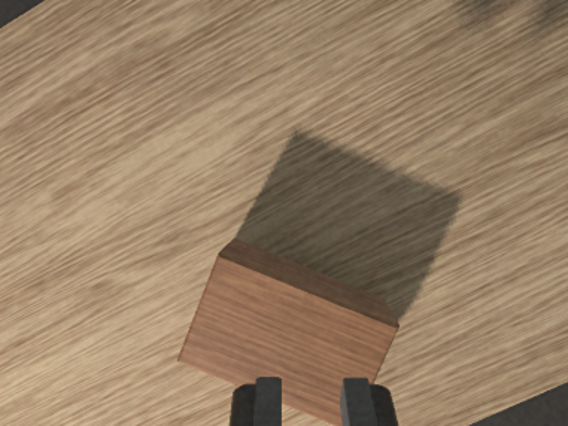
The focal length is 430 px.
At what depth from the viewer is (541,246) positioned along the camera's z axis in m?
0.215

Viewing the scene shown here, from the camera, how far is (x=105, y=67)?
0.720ft

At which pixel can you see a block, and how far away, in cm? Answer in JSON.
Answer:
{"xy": [286, 329], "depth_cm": 18.6}

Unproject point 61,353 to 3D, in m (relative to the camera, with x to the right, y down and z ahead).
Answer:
(-0.123, 0.078, 0.238)

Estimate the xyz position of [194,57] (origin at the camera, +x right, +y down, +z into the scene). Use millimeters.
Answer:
(-44, -77, 216)

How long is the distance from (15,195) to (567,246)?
28.5cm

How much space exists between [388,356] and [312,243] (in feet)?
0.238

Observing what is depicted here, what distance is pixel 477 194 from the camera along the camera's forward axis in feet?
0.704

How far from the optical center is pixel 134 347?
0.235m

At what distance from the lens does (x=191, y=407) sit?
0.236 m

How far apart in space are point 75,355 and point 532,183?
0.256m

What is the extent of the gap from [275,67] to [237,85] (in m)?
0.020

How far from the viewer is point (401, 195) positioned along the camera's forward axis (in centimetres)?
21.7

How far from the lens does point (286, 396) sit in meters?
0.189

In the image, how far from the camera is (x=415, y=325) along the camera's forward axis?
224mm
